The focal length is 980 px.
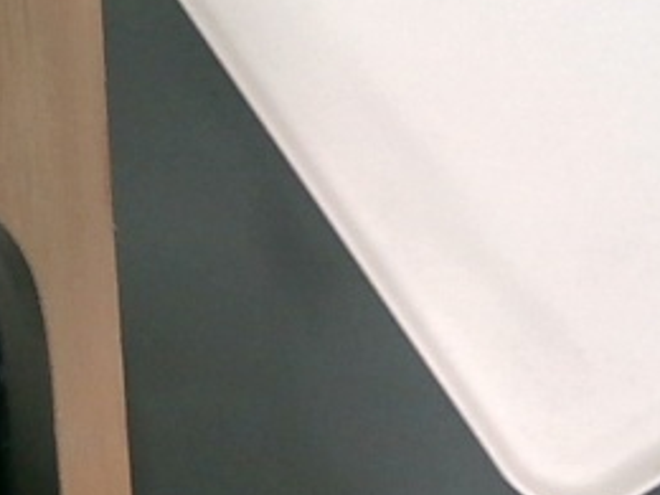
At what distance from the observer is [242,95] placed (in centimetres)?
39.0

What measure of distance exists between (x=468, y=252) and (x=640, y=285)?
0.218 ft

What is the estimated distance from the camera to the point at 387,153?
1.241ft

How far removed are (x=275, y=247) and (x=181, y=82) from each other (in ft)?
0.25

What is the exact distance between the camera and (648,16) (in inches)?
13.90

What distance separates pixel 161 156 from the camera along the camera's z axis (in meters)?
0.40

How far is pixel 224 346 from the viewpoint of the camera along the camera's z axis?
402 millimetres

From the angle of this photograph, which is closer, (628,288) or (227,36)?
(628,288)

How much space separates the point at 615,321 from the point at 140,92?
8.15 inches

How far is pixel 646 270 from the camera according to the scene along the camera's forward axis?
14.20 inches

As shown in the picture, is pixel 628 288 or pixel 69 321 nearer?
pixel 69 321

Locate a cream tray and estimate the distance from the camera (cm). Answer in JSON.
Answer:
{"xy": [602, 59], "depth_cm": 35.8}

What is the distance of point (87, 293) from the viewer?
0.23 m

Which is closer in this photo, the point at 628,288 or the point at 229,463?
the point at 628,288

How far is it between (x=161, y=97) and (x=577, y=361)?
0.19 metres

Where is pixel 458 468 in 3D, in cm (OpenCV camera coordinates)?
(5.1, 8.8, 38.4)

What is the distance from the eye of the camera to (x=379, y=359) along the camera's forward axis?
38.7 centimetres

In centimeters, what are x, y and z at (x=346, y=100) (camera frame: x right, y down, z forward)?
(0.7, -5.6, 38.0)
